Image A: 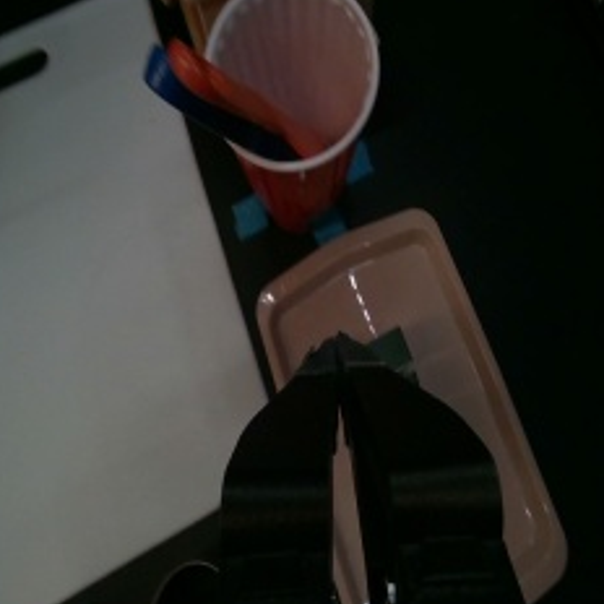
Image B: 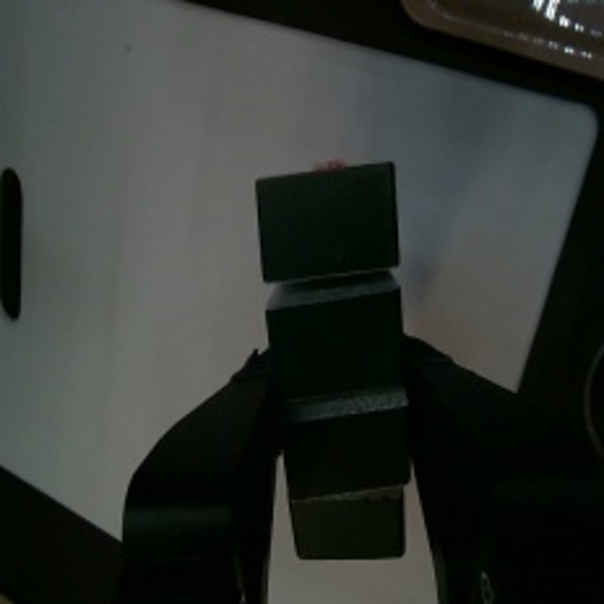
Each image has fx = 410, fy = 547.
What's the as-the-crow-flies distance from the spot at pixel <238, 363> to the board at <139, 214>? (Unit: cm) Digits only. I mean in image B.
10.0
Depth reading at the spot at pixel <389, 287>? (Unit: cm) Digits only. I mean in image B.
10.1
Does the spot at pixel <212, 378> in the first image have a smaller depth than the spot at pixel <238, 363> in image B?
No
